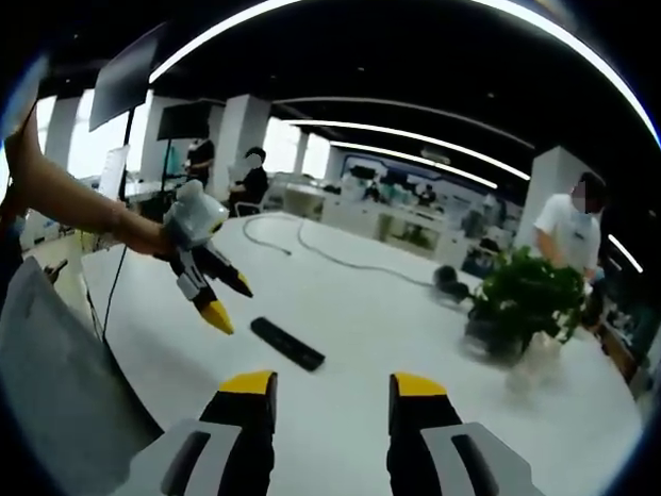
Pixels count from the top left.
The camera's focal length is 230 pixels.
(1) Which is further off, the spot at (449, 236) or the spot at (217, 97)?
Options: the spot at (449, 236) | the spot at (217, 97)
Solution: the spot at (217, 97)
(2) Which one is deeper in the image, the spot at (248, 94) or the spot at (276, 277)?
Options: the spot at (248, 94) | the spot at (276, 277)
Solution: the spot at (248, 94)
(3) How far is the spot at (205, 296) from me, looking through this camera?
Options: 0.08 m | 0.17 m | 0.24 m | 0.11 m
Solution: 0.24 m
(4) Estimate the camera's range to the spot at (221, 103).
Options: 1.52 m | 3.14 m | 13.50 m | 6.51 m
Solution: 3.14 m
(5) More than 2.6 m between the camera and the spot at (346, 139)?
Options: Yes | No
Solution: Yes
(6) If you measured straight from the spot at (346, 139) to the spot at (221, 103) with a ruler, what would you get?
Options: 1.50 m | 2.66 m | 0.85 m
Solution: 2.66 m
